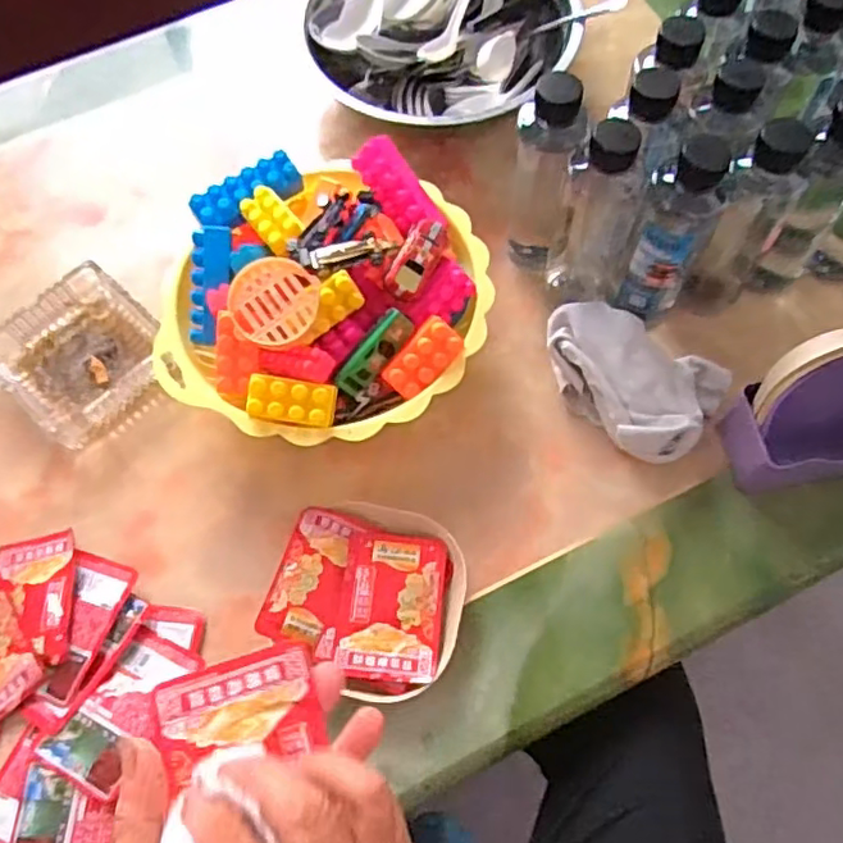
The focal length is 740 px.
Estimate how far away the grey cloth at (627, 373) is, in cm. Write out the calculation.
Edge pixels: (549, 317), (714, 415)
Physical size ≈ 15.0 cm
Size in pixels = √((714 − 549)² + (415 − 317)²) = 192 px
Depth = focal length × physical size ÷ size in pixels = 740 × 15.0 ÷ 192 = 57.8 cm
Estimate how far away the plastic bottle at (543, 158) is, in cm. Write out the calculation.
Edge pixels: (556, 71), (541, 268)
Physical size ≈ 15.1 cm
Size in pixels = √((556 − 541)² + (268 − 71)²) = 198 px
Depth = focal length × physical size ÷ size in pixels = 740 × 15.1 ÷ 198 = 56.4 cm
